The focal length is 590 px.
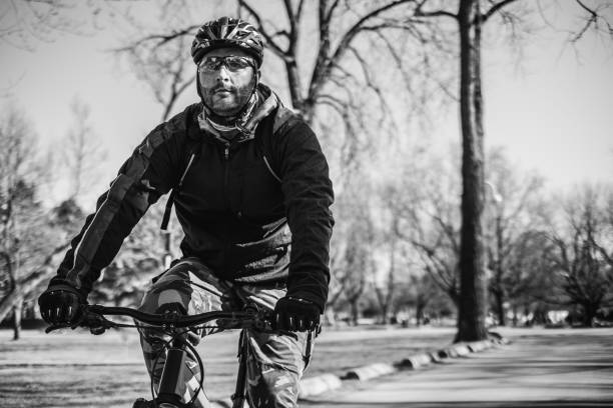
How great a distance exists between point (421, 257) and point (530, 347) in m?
31.3

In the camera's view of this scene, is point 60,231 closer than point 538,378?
No

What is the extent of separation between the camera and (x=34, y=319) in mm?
45406

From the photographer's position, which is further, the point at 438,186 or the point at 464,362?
the point at 438,186

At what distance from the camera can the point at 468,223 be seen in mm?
15688

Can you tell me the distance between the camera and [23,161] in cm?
1906

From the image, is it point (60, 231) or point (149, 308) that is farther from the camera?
point (60, 231)

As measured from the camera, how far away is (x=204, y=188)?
274 cm

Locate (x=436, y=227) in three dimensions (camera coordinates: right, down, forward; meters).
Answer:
(9.37, 1.70, 42.28)

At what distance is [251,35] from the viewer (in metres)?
2.83

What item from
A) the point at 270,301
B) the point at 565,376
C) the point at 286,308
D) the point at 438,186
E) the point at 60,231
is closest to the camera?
the point at 286,308

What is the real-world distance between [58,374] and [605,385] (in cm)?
950

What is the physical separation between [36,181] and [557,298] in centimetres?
3285

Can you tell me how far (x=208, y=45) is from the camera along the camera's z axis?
9.12 feet

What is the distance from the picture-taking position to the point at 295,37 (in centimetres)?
1488

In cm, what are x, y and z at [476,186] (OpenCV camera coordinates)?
(454, -47, 1566)

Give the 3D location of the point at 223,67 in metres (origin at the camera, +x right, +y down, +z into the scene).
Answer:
(-0.40, -0.65, 2.80)

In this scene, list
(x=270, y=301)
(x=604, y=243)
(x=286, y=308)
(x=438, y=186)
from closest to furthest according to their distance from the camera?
(x=286, y=308) < (x=270, y=301) < (x=604, y=243) < (x=438, y=186)

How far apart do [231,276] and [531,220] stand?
4100cm

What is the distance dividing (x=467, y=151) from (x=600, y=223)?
412 cm

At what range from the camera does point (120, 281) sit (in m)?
20.7

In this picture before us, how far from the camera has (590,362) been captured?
792 cm

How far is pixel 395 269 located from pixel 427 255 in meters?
23.5
